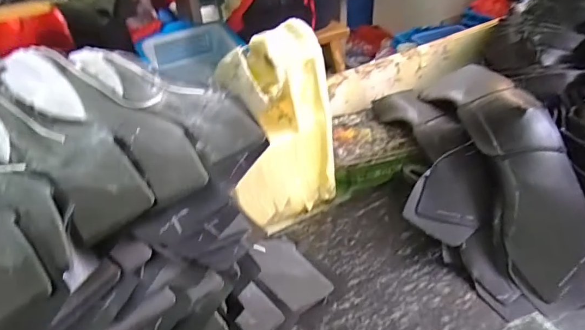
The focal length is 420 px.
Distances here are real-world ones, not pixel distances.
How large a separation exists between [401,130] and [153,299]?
366 millimetres

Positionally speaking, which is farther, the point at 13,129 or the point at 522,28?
the point at 522,28

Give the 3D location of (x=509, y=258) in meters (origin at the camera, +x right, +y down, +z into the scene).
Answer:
(0.201, 0.087, 0.393)

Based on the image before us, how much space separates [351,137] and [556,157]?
0.747 feet

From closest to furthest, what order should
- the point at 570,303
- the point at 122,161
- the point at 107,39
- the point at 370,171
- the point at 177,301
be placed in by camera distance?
1. the point at 122,161
2. the point at 177,301
3. the point at 570,303
4. the point at 370,171
5. the point at 107,39

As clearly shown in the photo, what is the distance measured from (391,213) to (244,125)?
23.1cm

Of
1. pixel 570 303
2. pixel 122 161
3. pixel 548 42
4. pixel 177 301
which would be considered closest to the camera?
pixel 122 161

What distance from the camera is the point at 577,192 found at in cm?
38.8

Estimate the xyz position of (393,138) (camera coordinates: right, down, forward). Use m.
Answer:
(0.128, -0.033, 0.535)

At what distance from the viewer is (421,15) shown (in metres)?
2.355

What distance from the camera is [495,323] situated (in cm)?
36.2

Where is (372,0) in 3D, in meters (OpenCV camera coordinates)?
(0.476, -0.978, 2.510)

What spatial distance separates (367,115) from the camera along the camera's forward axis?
1.912ft

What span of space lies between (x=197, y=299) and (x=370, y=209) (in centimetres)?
22.3

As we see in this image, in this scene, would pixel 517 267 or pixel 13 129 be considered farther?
pixel 517 267

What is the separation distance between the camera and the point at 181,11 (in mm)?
2038

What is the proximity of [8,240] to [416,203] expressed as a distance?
0.336 m

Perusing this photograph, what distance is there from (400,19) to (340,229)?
7.325 feet

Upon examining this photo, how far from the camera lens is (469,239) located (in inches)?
16.16

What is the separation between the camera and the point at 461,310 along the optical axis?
374 millimetres

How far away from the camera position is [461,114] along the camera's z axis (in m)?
0.443

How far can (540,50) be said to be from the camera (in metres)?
0.579

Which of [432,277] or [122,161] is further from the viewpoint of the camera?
[432,277]
